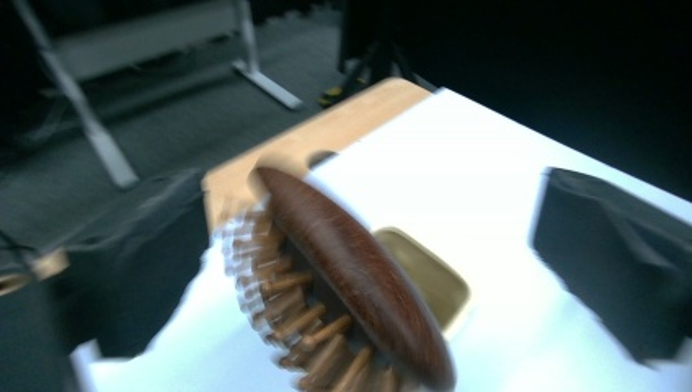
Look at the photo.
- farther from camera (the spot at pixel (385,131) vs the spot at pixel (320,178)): The spot at pixel (385,131).
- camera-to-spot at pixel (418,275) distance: 24.1 centimetres.
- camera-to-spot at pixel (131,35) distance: 134.6 centimetres.
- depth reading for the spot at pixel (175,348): 28.6 centimetres.
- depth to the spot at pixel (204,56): 197.3 centimetres.
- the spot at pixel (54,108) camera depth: 159.9 centimetres.
